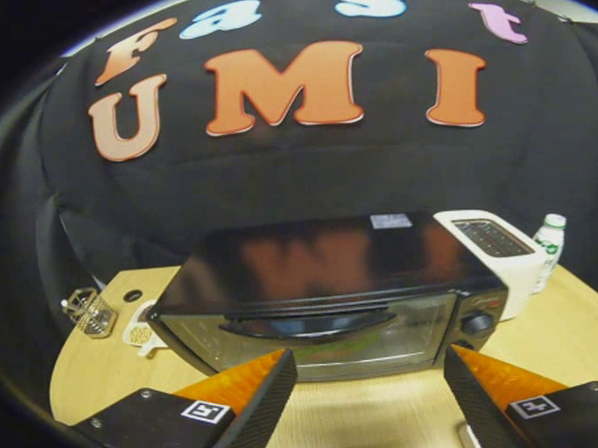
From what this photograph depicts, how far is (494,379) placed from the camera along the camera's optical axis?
7.8cm

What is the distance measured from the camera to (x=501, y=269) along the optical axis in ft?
1.002

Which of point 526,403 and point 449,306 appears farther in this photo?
point 449,306

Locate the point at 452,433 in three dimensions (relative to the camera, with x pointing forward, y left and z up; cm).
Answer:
(20.9, -16.0, -27.8)

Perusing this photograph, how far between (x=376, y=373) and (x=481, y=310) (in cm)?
17.2

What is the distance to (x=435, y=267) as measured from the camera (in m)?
0.262

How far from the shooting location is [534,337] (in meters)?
0.311

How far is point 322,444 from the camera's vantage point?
0.240m

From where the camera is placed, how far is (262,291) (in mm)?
274

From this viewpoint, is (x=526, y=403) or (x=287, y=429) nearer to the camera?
(x=526, y=403)

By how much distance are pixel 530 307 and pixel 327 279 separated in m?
0.418

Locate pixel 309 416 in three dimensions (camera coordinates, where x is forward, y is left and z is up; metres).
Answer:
(0.285, 0.003, -0.273)

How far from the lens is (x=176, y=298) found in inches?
11.07

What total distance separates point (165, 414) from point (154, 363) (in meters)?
0.459

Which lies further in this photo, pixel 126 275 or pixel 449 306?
pixel 126 275

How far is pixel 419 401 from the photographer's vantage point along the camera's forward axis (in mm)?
273

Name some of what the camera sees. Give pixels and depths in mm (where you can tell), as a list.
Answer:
- wooden table [590,322]: 282 mm
- toaster oven [336,300]: 240 mm
- control knob [477,325]: 223 mm
- white slot toaster [498,252]
- small bottle [549,245]
- curved handle [309,328]: 230 mm

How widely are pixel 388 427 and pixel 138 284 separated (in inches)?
29.84
